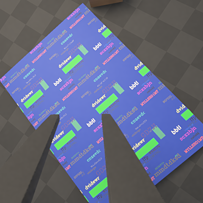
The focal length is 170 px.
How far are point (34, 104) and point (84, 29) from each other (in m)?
0.125

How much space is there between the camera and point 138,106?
0.209 meters

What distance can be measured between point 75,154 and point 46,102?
0.079m

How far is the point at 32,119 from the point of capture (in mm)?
224

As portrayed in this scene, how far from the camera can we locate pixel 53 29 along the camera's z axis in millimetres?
247

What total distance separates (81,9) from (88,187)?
0.237 metres

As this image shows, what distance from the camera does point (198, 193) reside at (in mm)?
198

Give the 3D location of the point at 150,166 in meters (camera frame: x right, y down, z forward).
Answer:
(0.057, 0.076, 0.199)

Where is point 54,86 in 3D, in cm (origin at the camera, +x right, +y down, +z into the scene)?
(-6.5, -2.0, 22.6)

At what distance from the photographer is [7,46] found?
254 millimetres

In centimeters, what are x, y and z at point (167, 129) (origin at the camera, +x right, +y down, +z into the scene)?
(7.8, 3.4, 20.1)

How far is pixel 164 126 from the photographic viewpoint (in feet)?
0.664

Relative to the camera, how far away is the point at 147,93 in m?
0.209

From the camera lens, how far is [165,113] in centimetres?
20.4

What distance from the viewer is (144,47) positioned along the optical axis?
0.226 meters

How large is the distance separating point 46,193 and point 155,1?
11.75 inches
